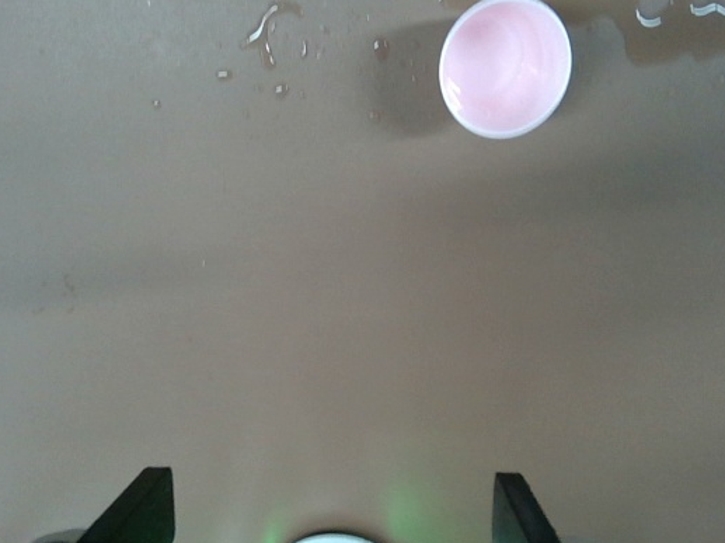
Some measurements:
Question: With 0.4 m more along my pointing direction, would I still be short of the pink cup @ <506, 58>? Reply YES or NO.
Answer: NO

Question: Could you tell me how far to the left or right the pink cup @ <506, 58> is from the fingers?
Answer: right 0.107 m

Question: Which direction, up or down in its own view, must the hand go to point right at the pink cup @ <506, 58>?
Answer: up

